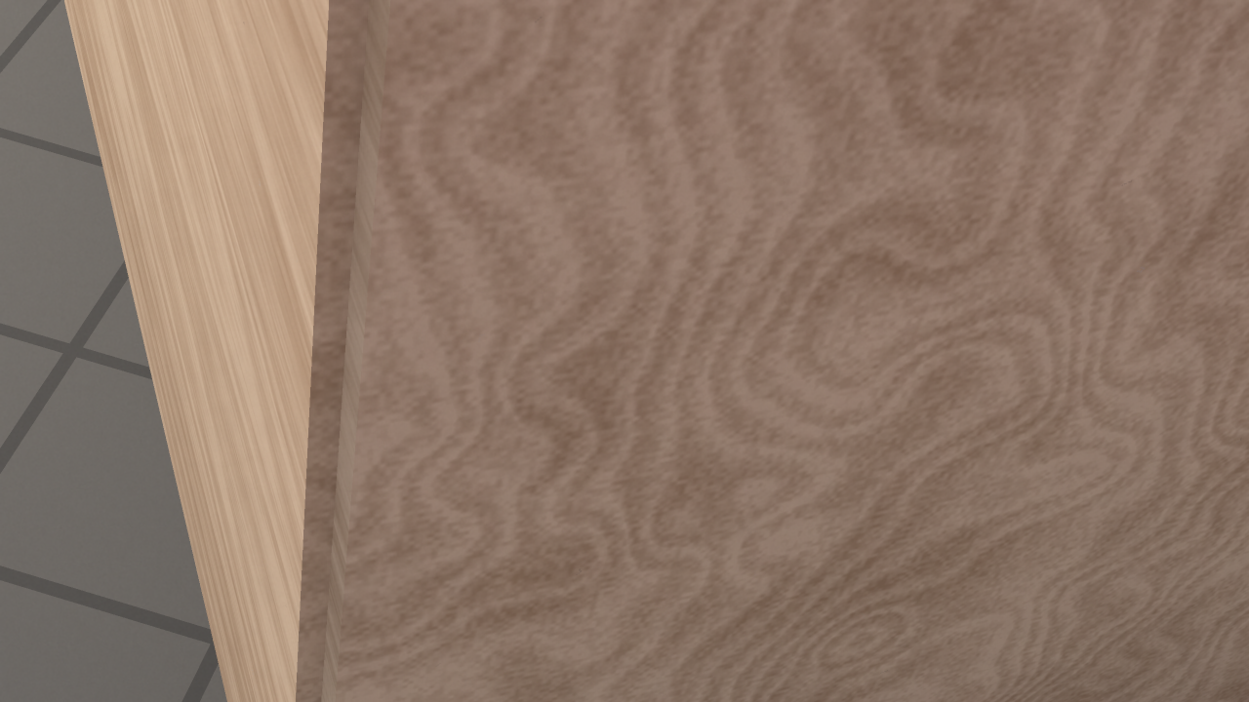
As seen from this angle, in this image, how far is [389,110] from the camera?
0.15m

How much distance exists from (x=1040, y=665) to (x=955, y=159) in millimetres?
133

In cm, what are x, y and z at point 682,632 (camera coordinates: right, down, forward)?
(0.8, 3.8, 23.9)

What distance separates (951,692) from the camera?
285 mm

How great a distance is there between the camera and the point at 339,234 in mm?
169

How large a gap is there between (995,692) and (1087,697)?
2.5cm

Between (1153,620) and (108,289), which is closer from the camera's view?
(1153,620)

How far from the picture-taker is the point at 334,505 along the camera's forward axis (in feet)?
0.66

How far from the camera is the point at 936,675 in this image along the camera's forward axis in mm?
278

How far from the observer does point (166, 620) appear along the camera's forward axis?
0.32m

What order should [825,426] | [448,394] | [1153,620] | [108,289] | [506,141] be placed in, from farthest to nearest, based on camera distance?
[108,289]
[1153,620]
[825,426]
[448,394]
[506,141]

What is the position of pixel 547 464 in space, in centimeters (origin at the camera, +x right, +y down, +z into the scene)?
(-0.9, 1.3, 19.9)

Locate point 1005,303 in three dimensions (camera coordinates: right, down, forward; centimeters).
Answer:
(4.5, -0.6, 20.6)

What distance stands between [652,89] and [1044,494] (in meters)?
0.11

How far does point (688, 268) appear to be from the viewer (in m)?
0.18

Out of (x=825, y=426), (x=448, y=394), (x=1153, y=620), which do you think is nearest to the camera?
(x=448, y=394)

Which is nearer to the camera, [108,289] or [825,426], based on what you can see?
[825,426]

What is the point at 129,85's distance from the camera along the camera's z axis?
316 millimetres

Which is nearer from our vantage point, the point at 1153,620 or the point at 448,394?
the point at 448,394

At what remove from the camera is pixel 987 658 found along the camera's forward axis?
28.0 centimetres

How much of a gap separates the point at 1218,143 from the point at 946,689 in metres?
0.12

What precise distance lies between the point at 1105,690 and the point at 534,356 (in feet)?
0.54

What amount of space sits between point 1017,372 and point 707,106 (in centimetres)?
7.3
